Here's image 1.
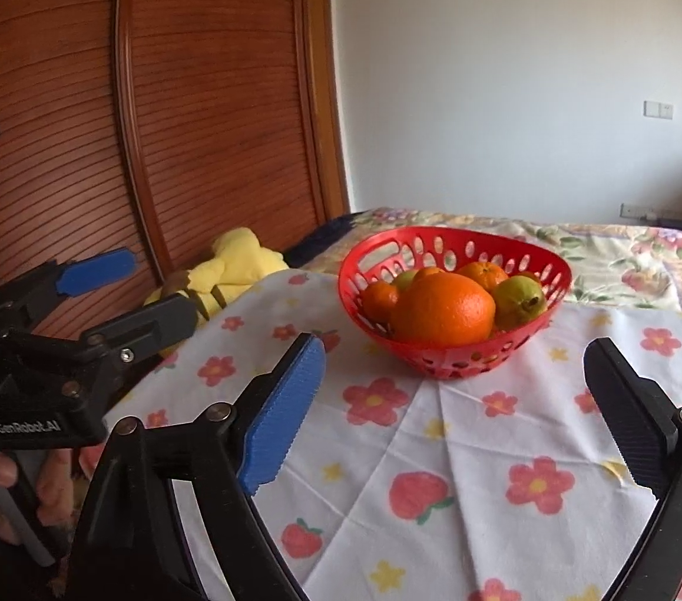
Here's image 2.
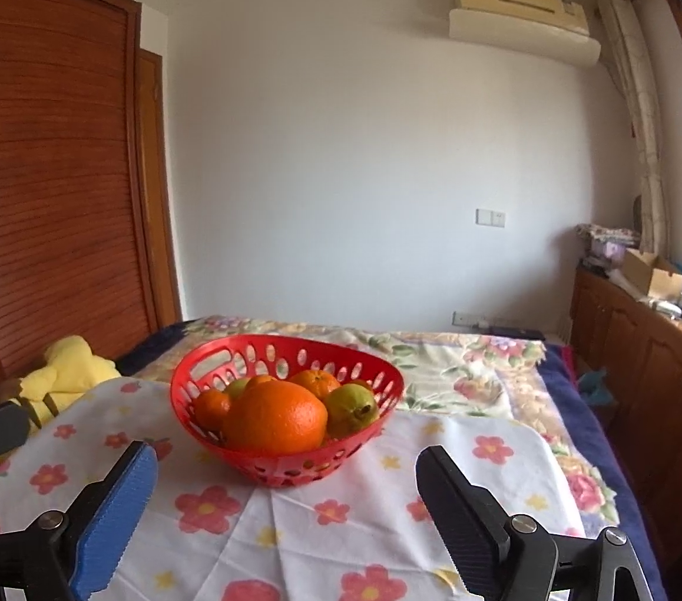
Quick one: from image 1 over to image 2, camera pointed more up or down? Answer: up
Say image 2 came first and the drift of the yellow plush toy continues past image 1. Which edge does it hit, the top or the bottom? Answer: the top
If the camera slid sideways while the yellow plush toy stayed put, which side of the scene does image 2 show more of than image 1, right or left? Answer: right
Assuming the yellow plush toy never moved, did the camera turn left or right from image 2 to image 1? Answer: left
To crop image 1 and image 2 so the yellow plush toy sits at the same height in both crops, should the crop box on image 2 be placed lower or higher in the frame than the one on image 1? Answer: lower
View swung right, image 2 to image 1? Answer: no
